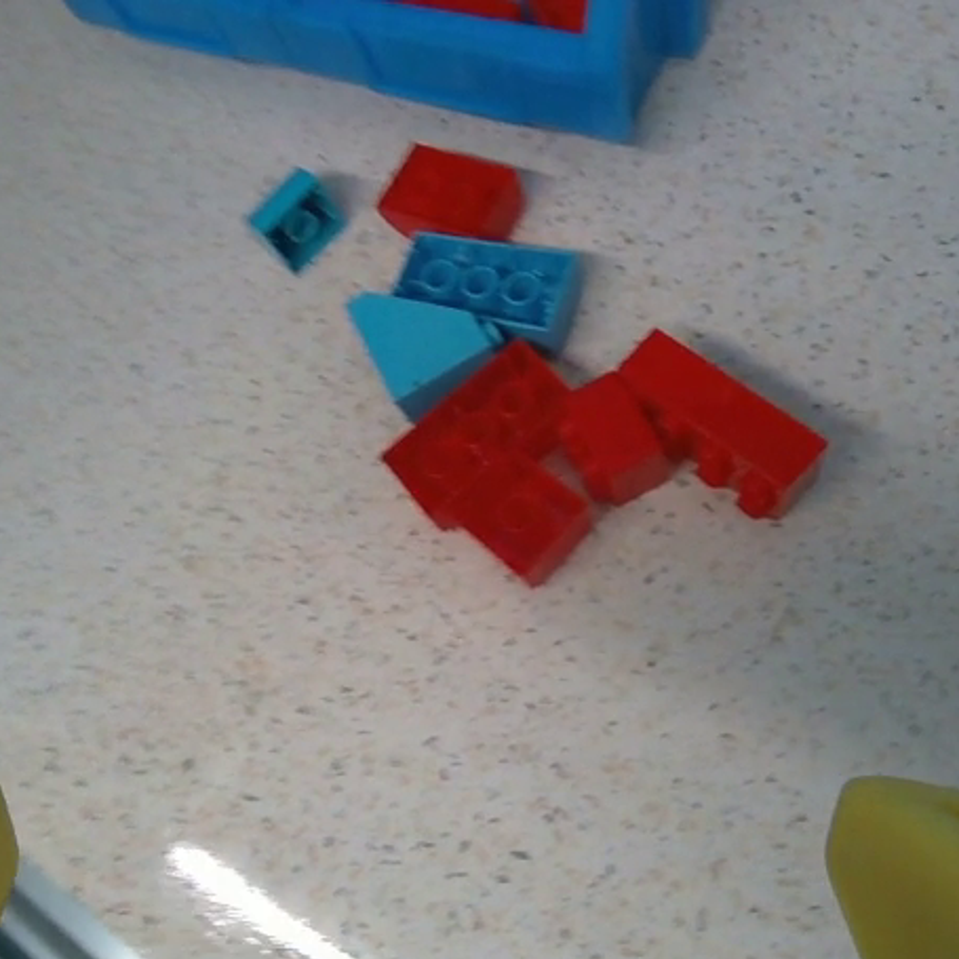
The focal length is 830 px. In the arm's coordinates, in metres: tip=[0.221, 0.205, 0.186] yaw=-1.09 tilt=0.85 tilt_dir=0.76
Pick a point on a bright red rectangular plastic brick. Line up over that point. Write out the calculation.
Bright red rectangular plastic brick: at (610, 443)
Spot straight below the gripper: (594, 816)
Offset right in the picture: about 0.018 m
Offset up in the picture: about 0.109 m
Picture right, in the arm's axes = (cos(yaw), sin(yaw)) = (cos(-1.09), sin(-1.09)) = (0.462, -0.887)
Picture up, in the arm's axes = (-sin(yaw), cos(yaw)) = (0.887, 0.462)
Move = offset right * picture right + offset up * picture up = 0.018 * (0.462, -0.887) + 0.109 * (0.887, 0.462) = (0.105, 0.034) m
Target = tip + move = (0.221, 0.205) + (0.105, 0.034) = (0.326, 0.239) m
Length of the move = sqrt(0.105^2 + 0.034^2) = 0.110 m
Lined up already (within 0.02 m)? 0.110 >= 0.02, so no
